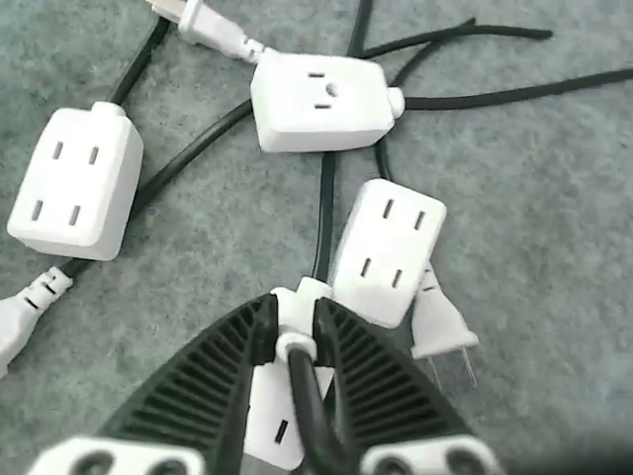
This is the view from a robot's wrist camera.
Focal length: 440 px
line length the white single outlet seen at <321, 102> to the grey carpet seen at <554, 198>: 11.2 centimeters
the white double outlet block seen at <388, 248> observed depth: 15.7 centimeters
viewer distance to the grey carpet seen at <554, 198>: 19.7 centimeters
the white single outlet seen at <321, 102> vs the white slotted block seen at <278, 430> closest: the white slotted block
the white two-prong plug seen at <440, 332>/the spot at pixel <619, 230> closer to camera: the white two-prong plug seen at <440, 332>
straight-line distance the white double outlet block seen at <388, 248> to the white two-prong plug seen at <440, 332>: 3.7 centimeters
range to the spot at pixel <199, 100>: 18.1 centimeters
sensor-to-spot at pixel <524, 84> distance: 20.4 centimeters
